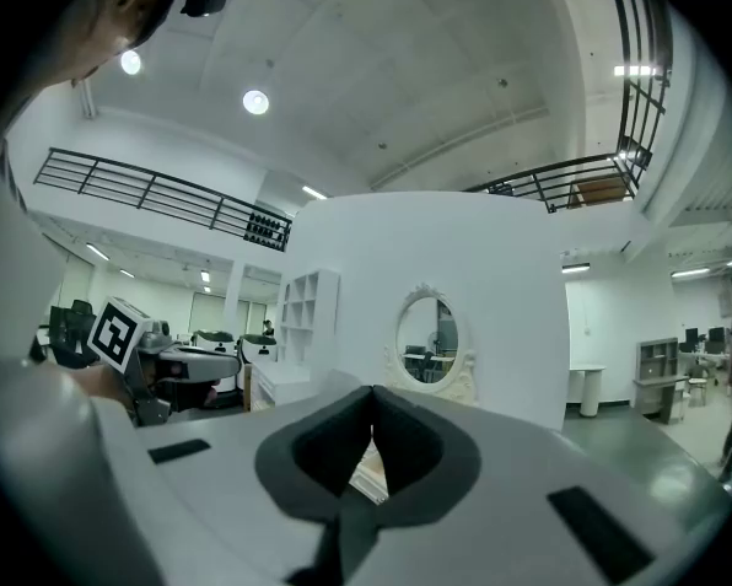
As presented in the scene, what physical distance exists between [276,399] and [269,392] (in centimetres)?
14.7

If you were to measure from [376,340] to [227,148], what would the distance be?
5.169 m

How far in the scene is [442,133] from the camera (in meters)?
3.570

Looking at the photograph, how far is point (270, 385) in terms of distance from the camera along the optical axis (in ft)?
4.872

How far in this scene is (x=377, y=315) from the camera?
1513 mm

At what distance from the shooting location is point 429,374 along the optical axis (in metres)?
1.099

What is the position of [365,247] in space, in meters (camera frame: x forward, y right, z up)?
(1.814, -0.008, 0.452)

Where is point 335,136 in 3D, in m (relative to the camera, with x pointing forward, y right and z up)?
(4.015, -0.821, 4.076)

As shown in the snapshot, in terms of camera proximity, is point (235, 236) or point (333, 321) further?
point (235, 236)

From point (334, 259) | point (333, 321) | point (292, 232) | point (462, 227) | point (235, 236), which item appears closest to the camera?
point (462, 227)

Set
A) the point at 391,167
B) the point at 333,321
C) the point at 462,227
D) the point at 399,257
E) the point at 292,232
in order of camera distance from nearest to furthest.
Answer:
the point at 462,227 < the point at 399,257 < the point at 333,321 < the point at 292,232 < the point at 391,167

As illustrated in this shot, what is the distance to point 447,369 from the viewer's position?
102.5 cm

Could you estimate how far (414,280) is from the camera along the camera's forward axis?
4.365 feet

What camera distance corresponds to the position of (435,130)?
11.643ft

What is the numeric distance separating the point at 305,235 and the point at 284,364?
207.0cm

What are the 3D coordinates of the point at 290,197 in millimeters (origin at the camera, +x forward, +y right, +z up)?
(4835, -2186, 2756)

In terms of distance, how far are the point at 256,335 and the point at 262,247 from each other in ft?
5.597

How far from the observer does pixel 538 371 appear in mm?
681

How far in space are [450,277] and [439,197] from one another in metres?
0.700

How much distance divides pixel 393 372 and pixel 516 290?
944 mm

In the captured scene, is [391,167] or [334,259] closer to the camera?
[334,259]

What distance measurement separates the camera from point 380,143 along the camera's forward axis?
4120 mm

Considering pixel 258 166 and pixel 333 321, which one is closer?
pixel 333 321
